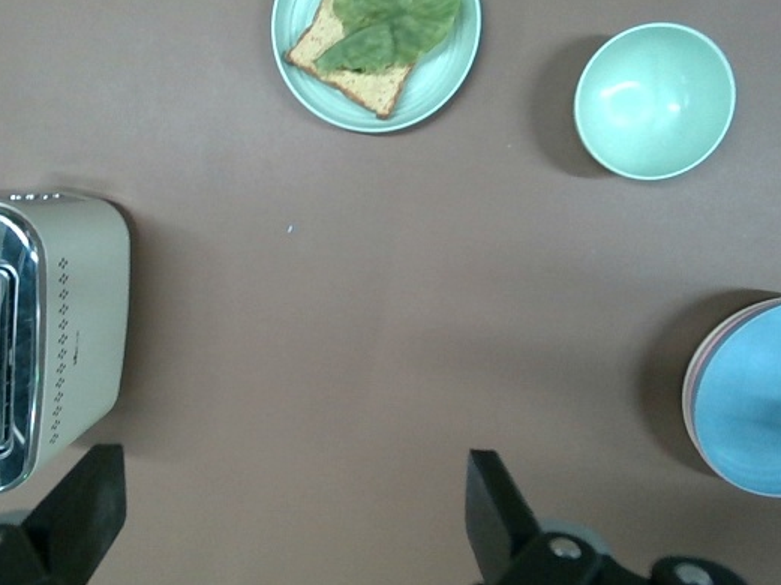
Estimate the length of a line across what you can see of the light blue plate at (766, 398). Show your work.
Actual size ≈ 17.6 cm
Opposite edges: (744, 309), (744, 489)
Apparent size = 489 − 309 = 180 px
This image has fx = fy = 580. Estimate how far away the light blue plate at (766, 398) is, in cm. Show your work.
Depth = focal length × actual size / apparent size = 580 × 17.6 / 180 = 56.7 cm
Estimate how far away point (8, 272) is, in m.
0.456
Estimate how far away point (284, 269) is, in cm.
61.5
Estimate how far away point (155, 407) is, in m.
0.651
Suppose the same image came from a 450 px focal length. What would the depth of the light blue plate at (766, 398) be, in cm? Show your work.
Depth = focal length × actual size / apparent size = 450 × 17.6 / 180 = 44.0 cm
